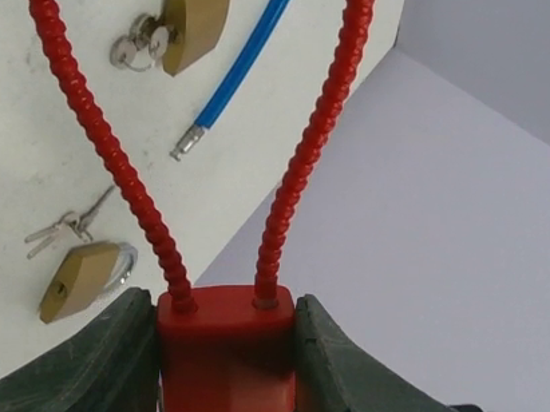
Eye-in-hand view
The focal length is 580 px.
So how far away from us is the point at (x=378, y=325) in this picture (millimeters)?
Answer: About 789 millimeters.
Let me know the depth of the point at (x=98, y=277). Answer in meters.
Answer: About 0.454 meters.
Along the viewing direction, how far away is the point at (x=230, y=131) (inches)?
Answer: About 21.4 inches.
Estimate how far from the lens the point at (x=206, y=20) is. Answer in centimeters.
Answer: About 35.6 centimeters.
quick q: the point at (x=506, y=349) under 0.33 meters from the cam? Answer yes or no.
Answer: No.
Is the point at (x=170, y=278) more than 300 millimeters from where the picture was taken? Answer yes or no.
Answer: No.
